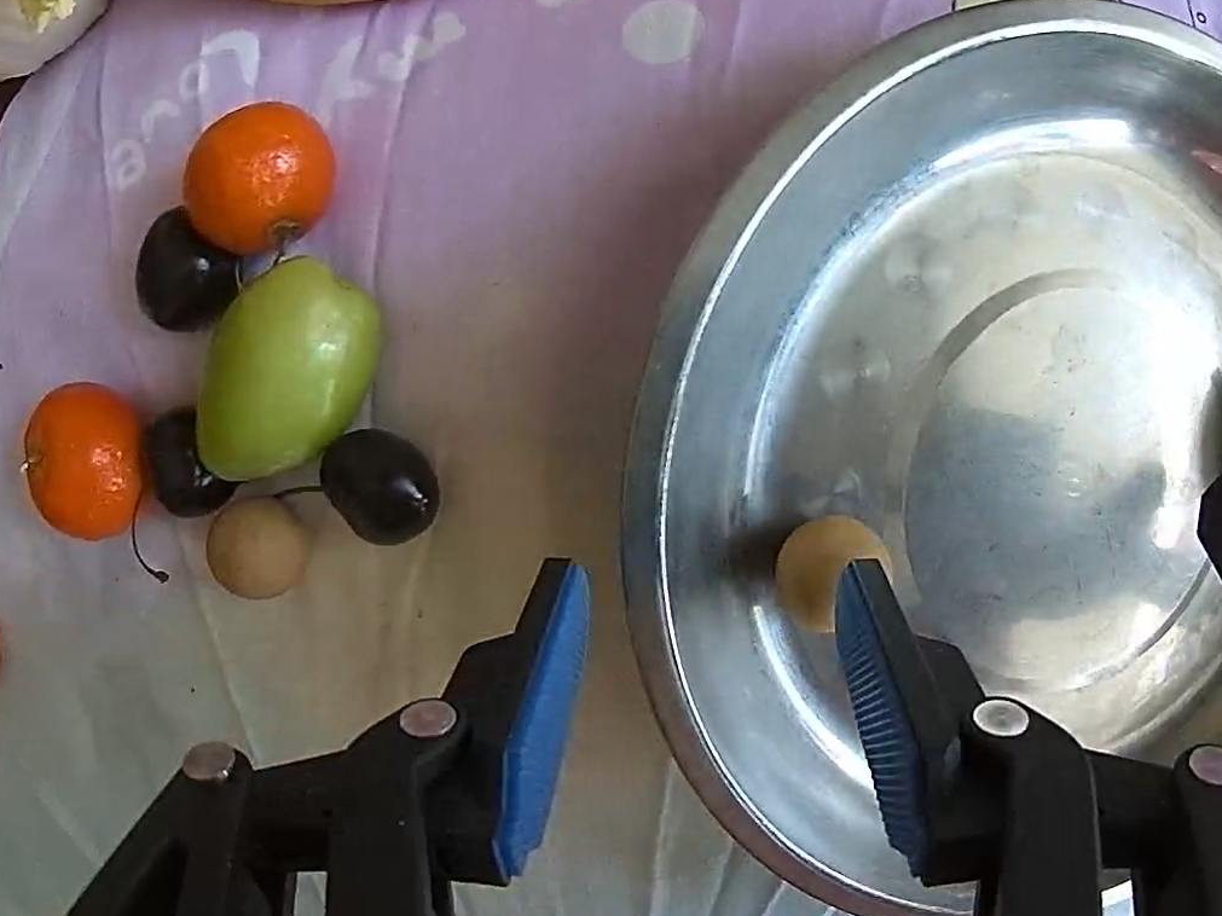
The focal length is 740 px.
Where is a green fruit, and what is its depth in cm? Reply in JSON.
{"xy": [296, 348], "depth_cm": 13.8}
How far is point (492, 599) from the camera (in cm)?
16.4
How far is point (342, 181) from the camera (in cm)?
15.3
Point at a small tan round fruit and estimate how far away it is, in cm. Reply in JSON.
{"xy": [827, 544], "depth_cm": 14.6}
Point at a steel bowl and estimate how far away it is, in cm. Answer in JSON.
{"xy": [1028, 283], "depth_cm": 15.8}
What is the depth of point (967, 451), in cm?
16.0
